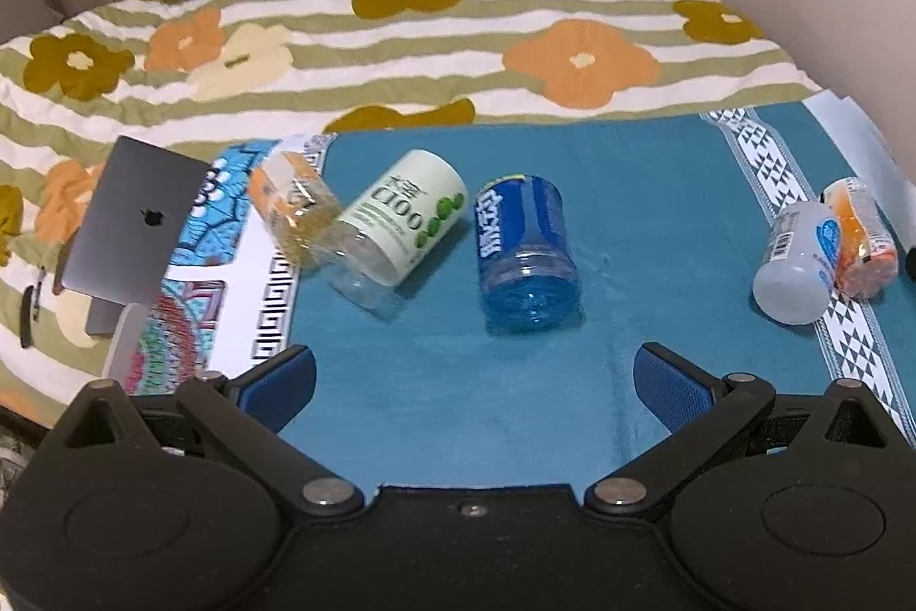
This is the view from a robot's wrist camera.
> Identify the one closer to the camera: the blue cup seen at x=527, y=254 or the laptop seen at x=130, y=227.
blue cup
> How wide do my fingers need to spread to hold the blue cup seen at x=527, y=254, in inches?
2.3
> Checking: how far is the white-and-green cup seen at x=405, y=227 from my camera right now, in inches?
12.7
> the depth at the flowered quilt seen at x=417, y=54, in inches?
35.0
> Give the true size of the blue cup seen at x=527, y=254 along its longest axis. (Unit: inches)
4.2
> What's the camera's distance to the teal mat seen at x=651, y=200, in inches?
15.6
